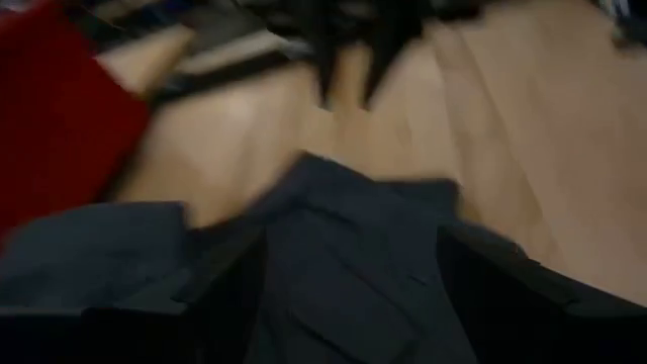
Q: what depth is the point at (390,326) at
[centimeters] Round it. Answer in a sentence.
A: The point at (390,326) lies at roughly 24 cm from the camera.
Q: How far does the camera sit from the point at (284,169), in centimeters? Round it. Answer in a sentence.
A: From where the picture was taken, the point at (284,169) is about 41 cm away.
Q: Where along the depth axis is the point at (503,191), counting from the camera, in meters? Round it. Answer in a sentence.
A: The point at (503,191) lies at roughly 0.29 m from the camera.
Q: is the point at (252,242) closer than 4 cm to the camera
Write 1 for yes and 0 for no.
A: 0
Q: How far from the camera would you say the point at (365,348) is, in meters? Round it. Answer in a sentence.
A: From the lens, the point at (365,348) is about 0.23 m away.
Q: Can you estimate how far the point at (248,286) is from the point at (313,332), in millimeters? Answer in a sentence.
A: As the crow flies, the point at (313,332) to the point at (248,286) is 188 mm.
